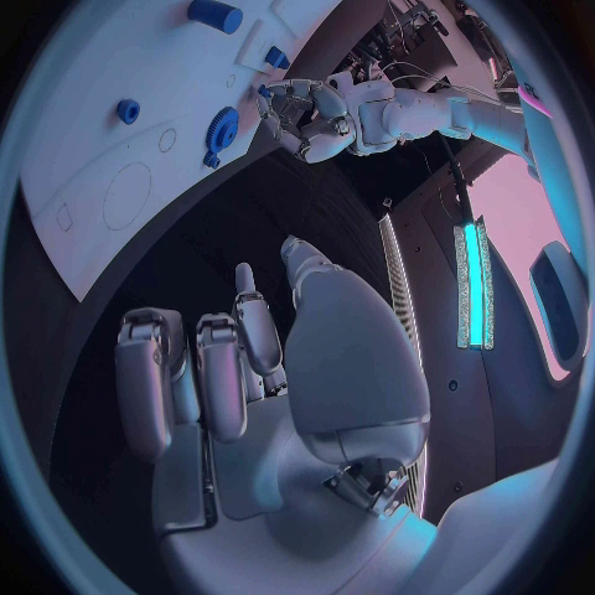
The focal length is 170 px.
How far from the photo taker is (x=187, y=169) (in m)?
0.178

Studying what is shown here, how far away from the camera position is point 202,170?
209 millimetres

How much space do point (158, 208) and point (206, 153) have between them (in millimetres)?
95

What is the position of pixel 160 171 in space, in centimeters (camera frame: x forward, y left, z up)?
(13.6, 15.4, 11.6)

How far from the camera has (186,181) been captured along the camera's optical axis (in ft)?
0.625

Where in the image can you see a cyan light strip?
(472, 282)

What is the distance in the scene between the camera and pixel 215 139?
17.5 centimetres

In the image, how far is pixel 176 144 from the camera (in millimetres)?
134

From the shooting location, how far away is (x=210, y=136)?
169mm

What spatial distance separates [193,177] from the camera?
0.201 meters

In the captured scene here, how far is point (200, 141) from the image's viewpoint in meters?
0.166

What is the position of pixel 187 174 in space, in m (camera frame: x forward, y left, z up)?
(0.184, 0.149, 0.139)
